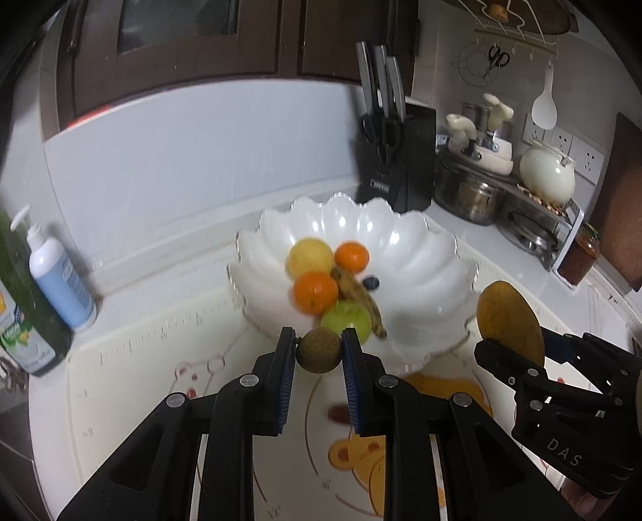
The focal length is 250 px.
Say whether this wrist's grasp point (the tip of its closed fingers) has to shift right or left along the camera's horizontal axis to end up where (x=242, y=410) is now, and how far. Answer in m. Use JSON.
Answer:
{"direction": "left", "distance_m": 0.021}

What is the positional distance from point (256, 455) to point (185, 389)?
0.10 meters

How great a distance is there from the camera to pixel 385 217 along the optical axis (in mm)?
359

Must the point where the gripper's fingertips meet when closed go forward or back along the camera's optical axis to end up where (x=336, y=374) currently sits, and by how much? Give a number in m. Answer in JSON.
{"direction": "forward", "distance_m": 0.097}

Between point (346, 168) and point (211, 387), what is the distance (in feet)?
1.44

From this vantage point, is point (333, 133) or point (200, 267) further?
point (333, 133)

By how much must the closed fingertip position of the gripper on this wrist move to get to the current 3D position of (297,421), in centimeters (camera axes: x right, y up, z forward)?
(-1.8, -9.7, 5.8)

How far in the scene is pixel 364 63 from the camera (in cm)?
27.2

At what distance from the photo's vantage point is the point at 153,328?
0.807 feet

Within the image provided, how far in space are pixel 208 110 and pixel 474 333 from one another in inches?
17.86

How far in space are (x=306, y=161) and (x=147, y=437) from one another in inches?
16.80

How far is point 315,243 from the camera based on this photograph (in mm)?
284

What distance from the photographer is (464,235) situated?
0.46 m

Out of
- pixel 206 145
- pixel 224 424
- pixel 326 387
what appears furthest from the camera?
pixel 206 145

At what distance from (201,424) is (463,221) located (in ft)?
2.01

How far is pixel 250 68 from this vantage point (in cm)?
28.8

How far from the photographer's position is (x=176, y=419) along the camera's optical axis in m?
0.05

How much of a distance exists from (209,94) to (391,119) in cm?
26.5

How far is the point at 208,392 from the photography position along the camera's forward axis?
0.658 ft

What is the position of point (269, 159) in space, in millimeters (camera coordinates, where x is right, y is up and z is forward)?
(-77, 176, 353)

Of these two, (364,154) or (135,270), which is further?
(364,154)

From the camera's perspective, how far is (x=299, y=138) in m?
0.36

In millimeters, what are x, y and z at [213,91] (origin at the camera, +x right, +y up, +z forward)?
(-136, 236, 237)

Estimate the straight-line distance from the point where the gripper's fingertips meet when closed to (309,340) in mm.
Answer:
22

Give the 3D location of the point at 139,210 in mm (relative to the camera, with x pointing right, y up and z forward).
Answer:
(-246, 86, 267)

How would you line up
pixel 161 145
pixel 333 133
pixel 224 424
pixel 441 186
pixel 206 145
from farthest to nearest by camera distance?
pixel 441 186
pixel 333 133
pixel 206 145
pixel 161 145
pixel 224 424
